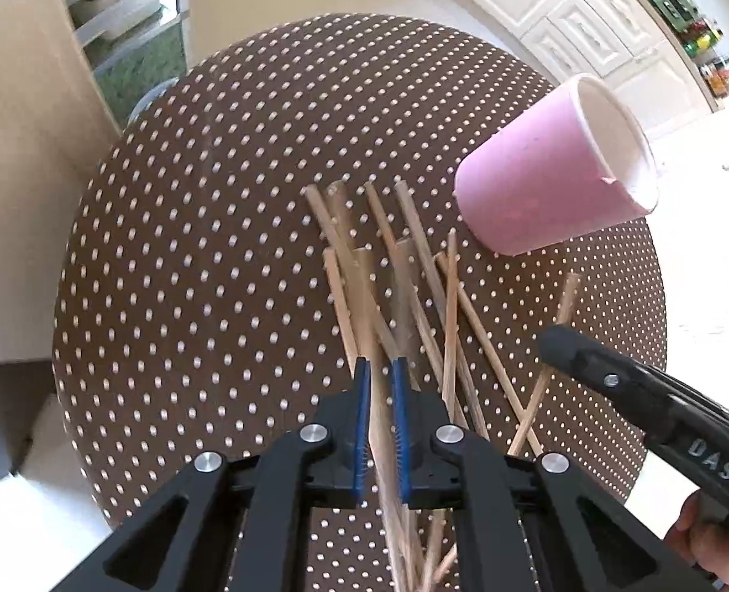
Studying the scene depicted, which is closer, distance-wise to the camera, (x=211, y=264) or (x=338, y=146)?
(x=211, y=264)

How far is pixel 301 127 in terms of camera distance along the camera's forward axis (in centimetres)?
17.9

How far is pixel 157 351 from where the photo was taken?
143mm

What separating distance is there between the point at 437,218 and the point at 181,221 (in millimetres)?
147

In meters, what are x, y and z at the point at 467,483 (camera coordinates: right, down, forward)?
(0.021, 0.040, 0.061)

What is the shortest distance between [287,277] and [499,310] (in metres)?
0.134

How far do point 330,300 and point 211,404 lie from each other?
0.081 meters

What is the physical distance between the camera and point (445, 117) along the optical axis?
21.3 cm

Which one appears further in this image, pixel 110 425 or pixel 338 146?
pixel 338 146

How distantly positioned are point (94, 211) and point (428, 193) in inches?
7.71

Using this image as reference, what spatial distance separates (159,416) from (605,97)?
0.287 m

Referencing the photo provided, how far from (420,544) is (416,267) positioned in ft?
0.564

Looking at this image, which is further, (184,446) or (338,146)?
(338,146)

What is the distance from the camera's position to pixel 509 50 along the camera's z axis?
1.250m

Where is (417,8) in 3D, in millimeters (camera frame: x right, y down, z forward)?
(213, -1266, 1091)

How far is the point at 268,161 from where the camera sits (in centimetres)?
17.1

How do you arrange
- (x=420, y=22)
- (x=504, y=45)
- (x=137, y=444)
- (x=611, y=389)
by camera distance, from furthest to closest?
(x=504, y=45), (x=420, y=22), (x=137, y=444), (x=611, y=389)

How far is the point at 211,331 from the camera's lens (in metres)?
0.153

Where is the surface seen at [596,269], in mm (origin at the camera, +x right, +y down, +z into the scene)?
(206, -22, 252)

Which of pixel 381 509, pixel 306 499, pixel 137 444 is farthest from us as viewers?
pixel 381 509

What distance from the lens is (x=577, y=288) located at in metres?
0.240

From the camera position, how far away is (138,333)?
5.60 inches

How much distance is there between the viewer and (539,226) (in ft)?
0.574
